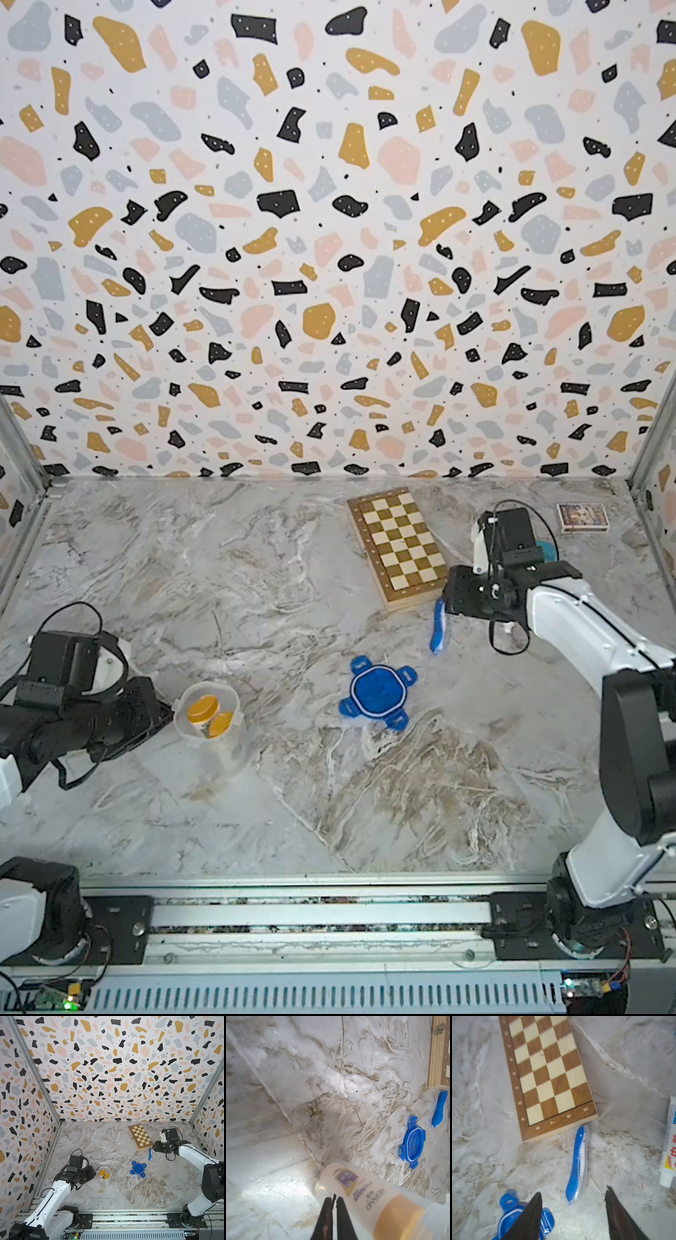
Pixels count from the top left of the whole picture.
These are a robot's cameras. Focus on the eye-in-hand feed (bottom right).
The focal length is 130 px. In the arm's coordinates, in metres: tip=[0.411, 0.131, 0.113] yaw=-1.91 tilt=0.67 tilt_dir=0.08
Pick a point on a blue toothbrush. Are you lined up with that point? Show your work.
Blue toothbrush: pixel (577, 1163)
Spot straight below the gripper: (595, 1173)
Gap right in the picture ≈ -0.023 m
Gap up in the picture ≈ 0.014 m
Picture right, in the arm's axes = (cos(yaw), sin(yaw)) = (cos(-1.91), sin(-1.91)) = (-0.333, -0.943)
Picture up, in the arm's axes = (-sin(yaw), cos(yaw)) = (0.943, -0.333)
Move = gap right × picture right + gap up × picture up = -0.023 × (-0.333, -0.943) + 0.014 × (0.943, -0.333) = (0.021, 0.017) m
Target = tip + move = (0.411, 0.131) + (0.021, 0.017) = (0.432, 0.148) m
Length of the move = √(0.021² + 0.017²) = 0.027 m
Lined up (within 0.02 m)? 0.027 ≥ 0.02, so no
